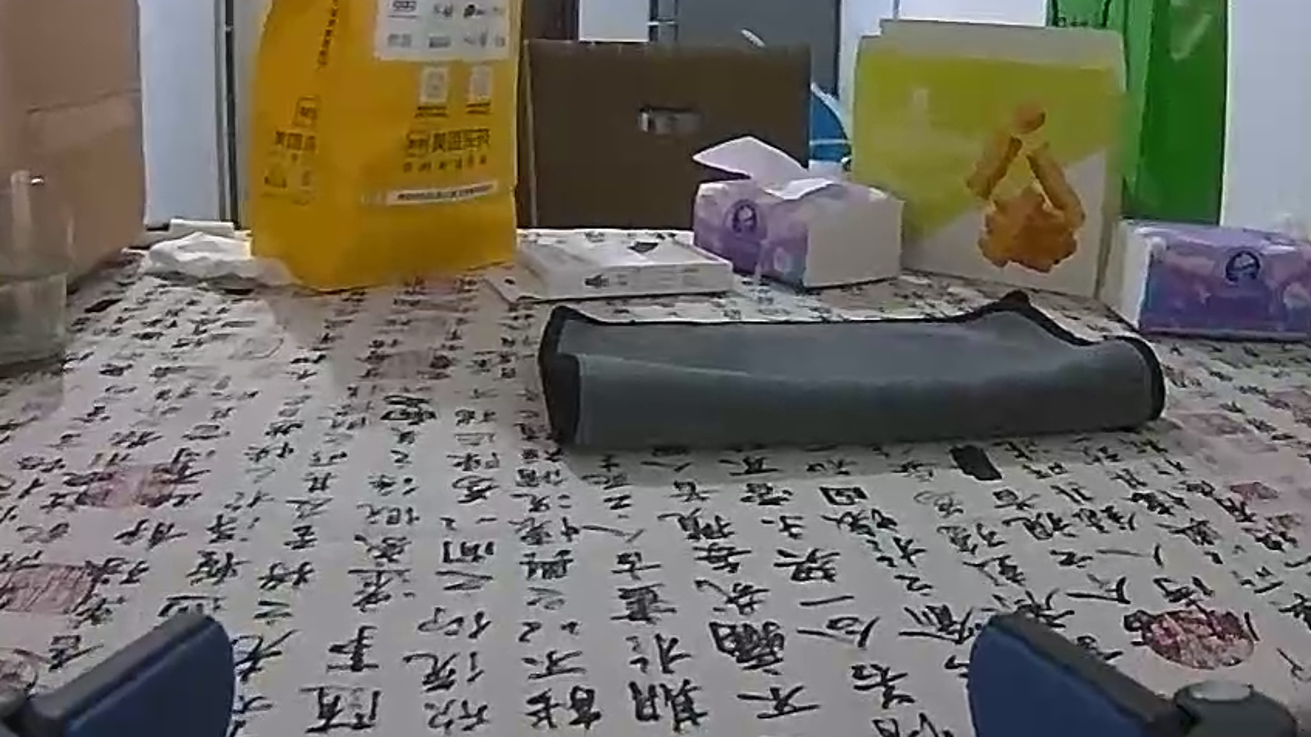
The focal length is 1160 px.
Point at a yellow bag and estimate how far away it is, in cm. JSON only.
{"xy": [387, 67], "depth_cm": 73.5}
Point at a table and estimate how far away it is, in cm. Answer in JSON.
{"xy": [456, 547], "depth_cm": 38.9}
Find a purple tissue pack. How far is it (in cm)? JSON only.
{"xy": [1219, 280], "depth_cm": 66.3}
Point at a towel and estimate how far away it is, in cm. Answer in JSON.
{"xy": [840, 376], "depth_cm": 53.8}
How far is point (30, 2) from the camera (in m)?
0.636
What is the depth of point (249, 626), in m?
0.331
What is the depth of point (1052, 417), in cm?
50.1
